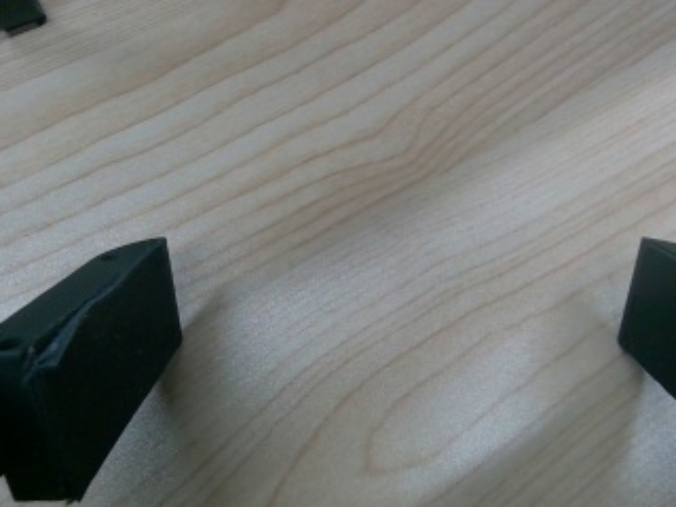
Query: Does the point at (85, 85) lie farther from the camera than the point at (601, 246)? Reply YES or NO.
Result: YES
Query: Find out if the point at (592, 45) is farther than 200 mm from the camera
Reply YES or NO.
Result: NO
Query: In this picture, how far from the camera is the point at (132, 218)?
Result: Roughly 120 mm.
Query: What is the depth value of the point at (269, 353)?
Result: Somewhere near 105 mm.
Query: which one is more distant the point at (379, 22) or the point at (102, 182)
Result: I think the point at (379, 22).
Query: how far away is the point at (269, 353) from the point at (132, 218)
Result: Best guess: 51 mm.
